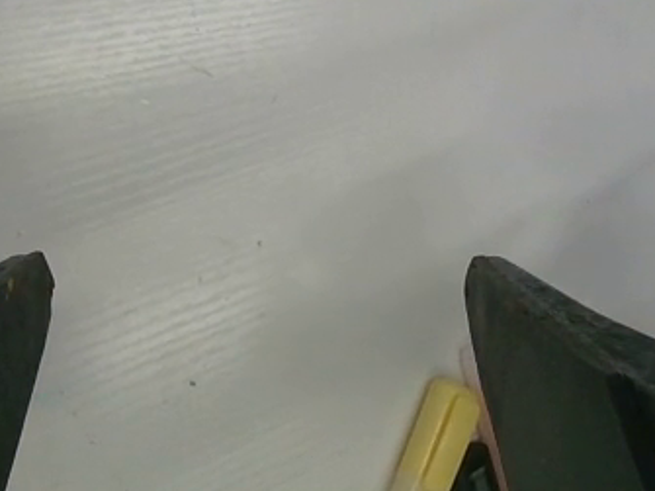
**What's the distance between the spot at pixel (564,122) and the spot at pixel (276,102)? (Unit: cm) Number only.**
16

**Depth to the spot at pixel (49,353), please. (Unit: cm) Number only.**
25

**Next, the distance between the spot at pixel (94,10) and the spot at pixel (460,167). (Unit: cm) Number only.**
17

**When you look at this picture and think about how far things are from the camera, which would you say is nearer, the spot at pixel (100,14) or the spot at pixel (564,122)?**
spot at pixel (100,14)

